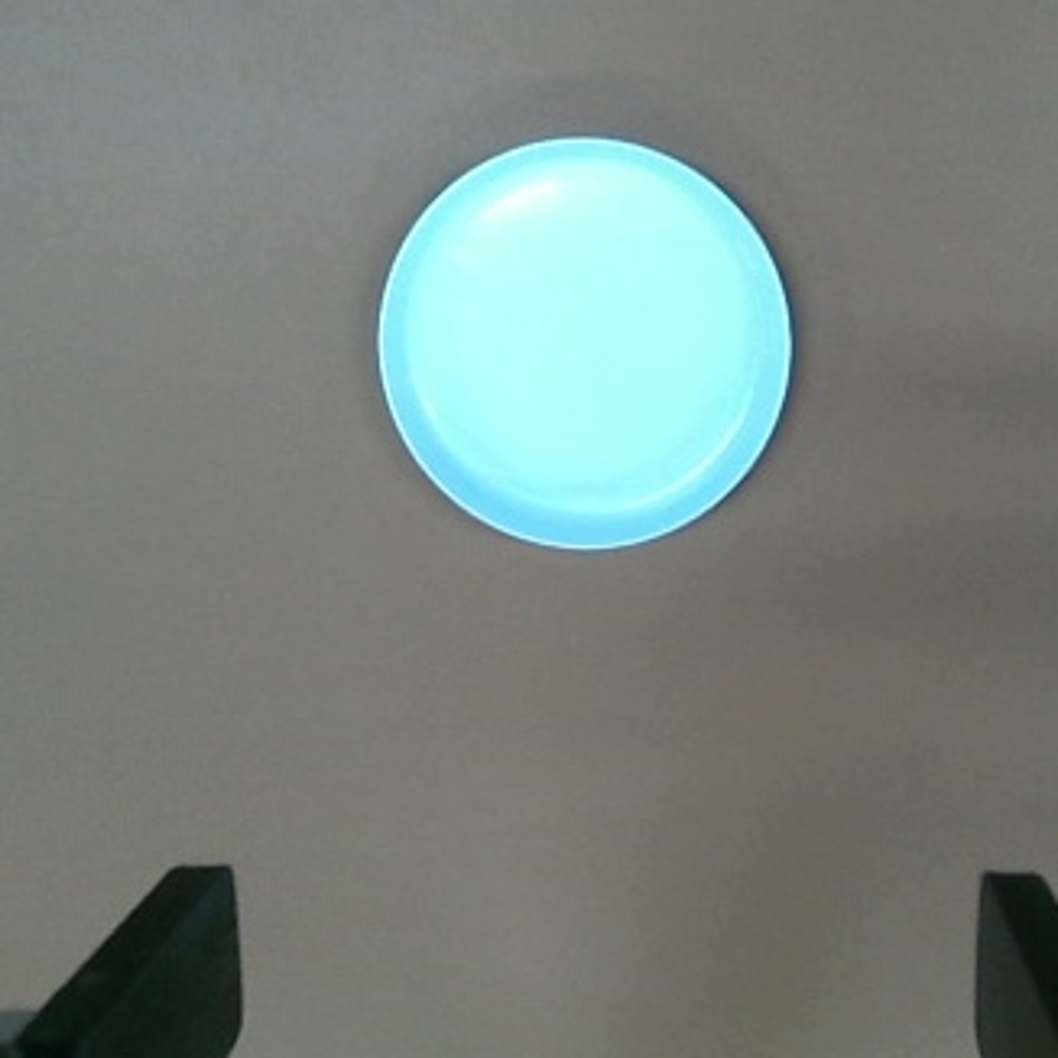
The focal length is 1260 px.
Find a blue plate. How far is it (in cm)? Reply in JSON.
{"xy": [585, 316], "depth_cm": 57.9}
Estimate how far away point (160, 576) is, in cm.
60.7
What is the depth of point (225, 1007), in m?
0.15
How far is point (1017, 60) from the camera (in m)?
0.56
